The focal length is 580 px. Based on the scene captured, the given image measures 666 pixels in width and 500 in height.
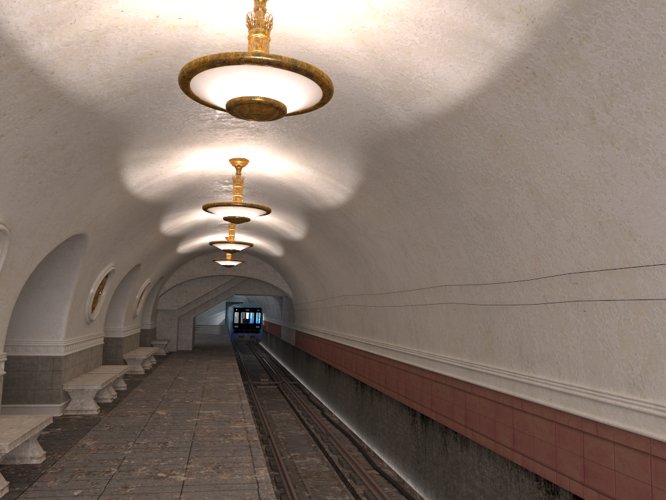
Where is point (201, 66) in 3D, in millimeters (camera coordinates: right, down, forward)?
(-775, -1081, 3395)

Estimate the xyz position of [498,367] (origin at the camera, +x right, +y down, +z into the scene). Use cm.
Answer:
(183, 129, 636)

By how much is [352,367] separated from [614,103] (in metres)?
10.6

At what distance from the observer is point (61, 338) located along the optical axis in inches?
377

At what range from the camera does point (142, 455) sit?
7.09 m

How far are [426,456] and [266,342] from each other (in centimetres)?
3153

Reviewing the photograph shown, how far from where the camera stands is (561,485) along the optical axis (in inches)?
203

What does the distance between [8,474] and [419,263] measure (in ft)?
18.2

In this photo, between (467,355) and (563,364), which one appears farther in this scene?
(467,355)

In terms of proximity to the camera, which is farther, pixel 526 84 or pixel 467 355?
pixel 467 355

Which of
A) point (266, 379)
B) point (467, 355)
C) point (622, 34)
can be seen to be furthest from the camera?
point (266, 379)

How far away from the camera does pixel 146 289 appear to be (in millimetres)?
17597

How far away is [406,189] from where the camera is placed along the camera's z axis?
6902 millimetres

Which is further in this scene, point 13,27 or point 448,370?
point 448,370

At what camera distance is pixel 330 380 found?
16.4 m

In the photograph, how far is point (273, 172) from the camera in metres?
9.12

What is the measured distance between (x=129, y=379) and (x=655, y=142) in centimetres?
1340

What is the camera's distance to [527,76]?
3.89 metres

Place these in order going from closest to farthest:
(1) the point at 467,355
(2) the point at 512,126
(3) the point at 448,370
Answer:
1. (2) the point at 512,126
2. (1) the point at 467,355
3. (3) the point at 448,370

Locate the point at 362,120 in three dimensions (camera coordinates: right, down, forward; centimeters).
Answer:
(31, -134, 596)

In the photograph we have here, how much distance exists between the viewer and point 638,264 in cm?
404

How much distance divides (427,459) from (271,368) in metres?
18.6

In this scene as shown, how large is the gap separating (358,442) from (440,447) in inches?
182
